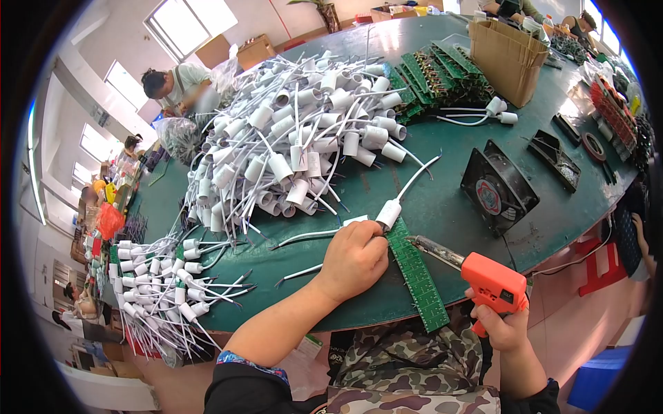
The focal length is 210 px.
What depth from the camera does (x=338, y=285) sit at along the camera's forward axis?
11.17 inches

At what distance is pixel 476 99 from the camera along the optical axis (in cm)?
38.5

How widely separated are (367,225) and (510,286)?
205 mm

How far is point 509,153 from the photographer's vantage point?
340 millimetres

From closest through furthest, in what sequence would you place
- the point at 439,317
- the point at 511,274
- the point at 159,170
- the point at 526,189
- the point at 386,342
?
the point at 511,274
the point at 526,189
the point at 439,317
the point at 386,342
the point at 159,170

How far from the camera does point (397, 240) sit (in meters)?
0.332

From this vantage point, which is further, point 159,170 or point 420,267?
point 159,170

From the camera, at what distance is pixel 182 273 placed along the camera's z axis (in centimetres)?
39.3

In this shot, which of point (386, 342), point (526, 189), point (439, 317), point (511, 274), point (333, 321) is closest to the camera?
point (511, 274)

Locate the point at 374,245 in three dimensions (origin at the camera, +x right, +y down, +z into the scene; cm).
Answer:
(4.7, 5.1, 28.4)

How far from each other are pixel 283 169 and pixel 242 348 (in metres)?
0.300

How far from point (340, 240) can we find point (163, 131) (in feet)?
2.693

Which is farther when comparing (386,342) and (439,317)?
(386,342)

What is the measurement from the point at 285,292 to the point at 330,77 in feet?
1.378

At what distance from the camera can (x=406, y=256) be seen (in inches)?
12.50

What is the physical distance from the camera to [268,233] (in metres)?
0.433

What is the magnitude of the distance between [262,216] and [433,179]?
14.33 inches

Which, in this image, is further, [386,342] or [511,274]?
[386,342]

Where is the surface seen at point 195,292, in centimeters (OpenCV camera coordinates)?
(-34.4, 19.9, 38.7)

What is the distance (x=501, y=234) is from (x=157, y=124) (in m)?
1.126

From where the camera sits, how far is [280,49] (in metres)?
2.797

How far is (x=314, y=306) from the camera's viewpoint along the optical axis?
28.3cm

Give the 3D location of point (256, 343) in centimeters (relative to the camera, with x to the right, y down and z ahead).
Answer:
(-13.0, 20.8, 25.9)
